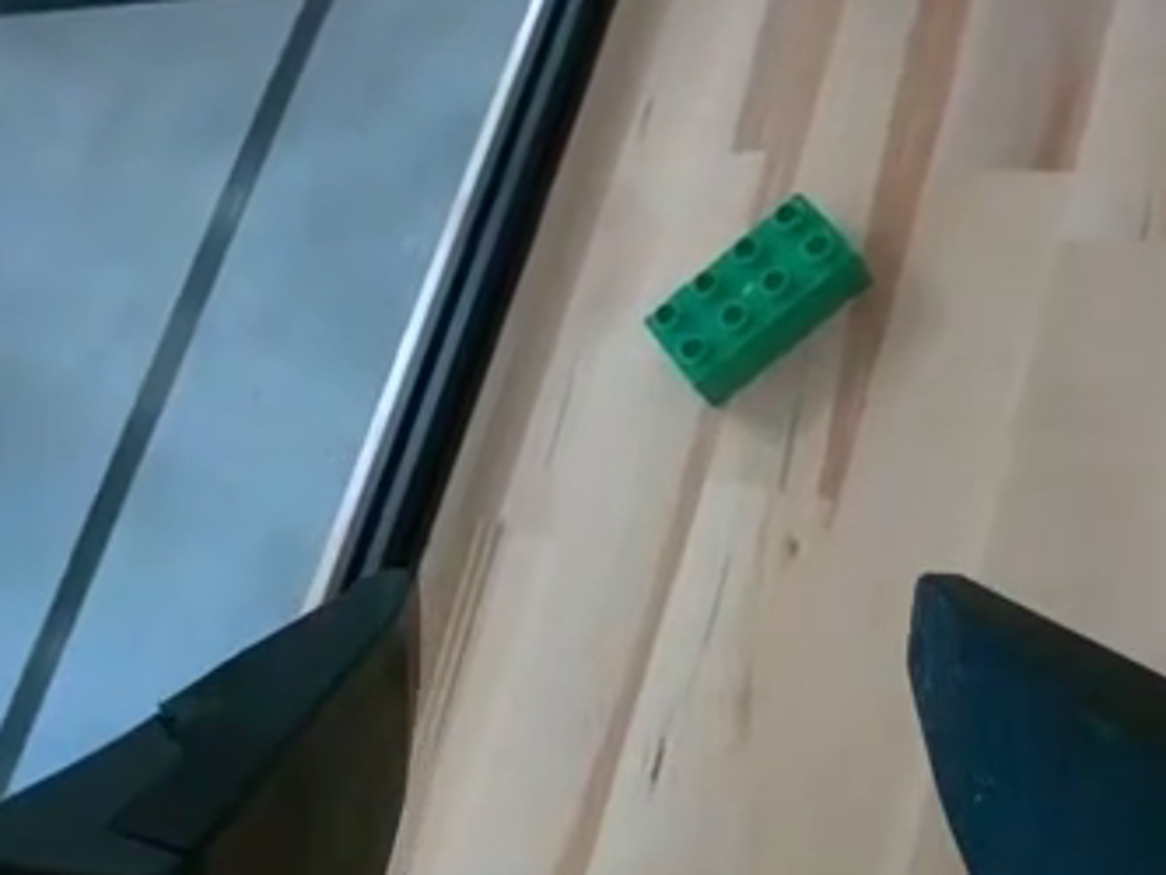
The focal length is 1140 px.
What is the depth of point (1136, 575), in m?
0.292
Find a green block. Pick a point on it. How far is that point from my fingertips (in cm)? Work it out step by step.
Where the fingertips would meet: pixel (686, 633), depth ≈ 11.0 cm
Green block: pixel (751, 306), depth ≈ 35.2 cm
Forward = object depth − fingertip depth = 35.2 − 11.0 = 24.2 cm
Right of the fingertips ≈ 4.2 cm
Down from the fingertips ≈ -5.9 cm
Distance = √(forward² + right² + down²) = √(24.2² + 4.2² + (-5.9)²) = 25.3 cm
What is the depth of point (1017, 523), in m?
0.311
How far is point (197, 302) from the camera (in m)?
2.021
